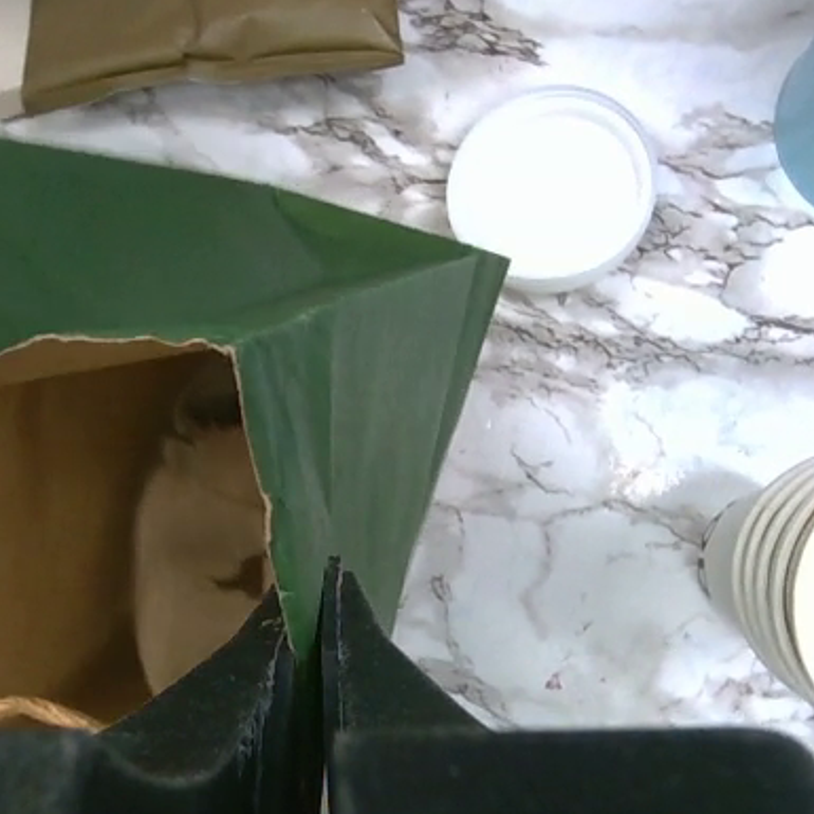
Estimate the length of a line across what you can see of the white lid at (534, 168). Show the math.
True span ≈ 9.2 cm
Edge pixels: (481, 121), (628, 250)
Span in the image = sqrt((628 - 481)^2 + (250 - 121)^2) = 196 px
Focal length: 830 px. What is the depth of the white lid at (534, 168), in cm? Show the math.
Distance = focal length * true span / span in the image = 830 * 9.2 / 196 = 39.0 cm
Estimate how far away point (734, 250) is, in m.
0.387
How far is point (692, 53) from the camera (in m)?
0.394
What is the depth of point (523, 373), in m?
0.400
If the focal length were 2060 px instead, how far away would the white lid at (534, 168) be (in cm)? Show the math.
Distance = focal length * true span / span in the image = 2060 * 9.2 / 196 = 96.7 cm
